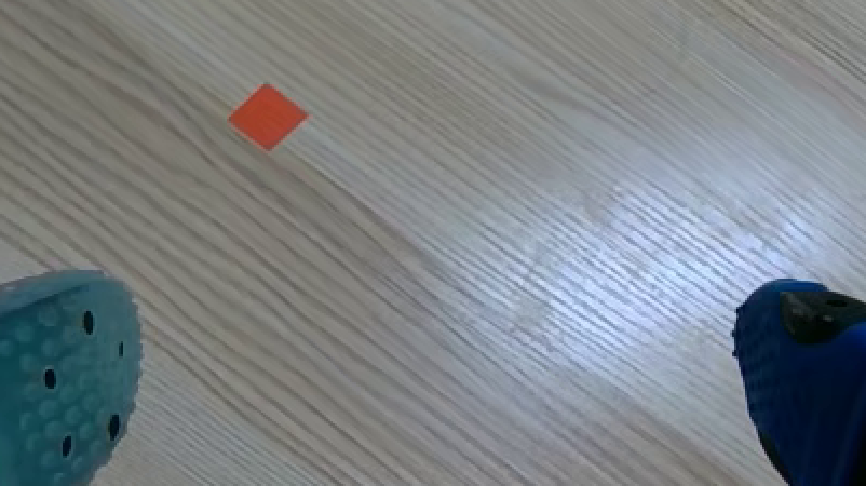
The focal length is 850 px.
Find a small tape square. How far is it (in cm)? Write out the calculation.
Pixel: (266, 113)
Opposite edges: (246, 137), (286, 98)
Span in pixels = √((286 - 246)² + (137 - 98)²) = 56 px
Real span ≈ 2.0 cm
Depth = focal length · real span / span in pixels = 850 · 2.0 / 56 = 30.4 cm
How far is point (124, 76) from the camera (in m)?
0.29
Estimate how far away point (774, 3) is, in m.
0.37
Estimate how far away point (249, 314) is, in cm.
28.1
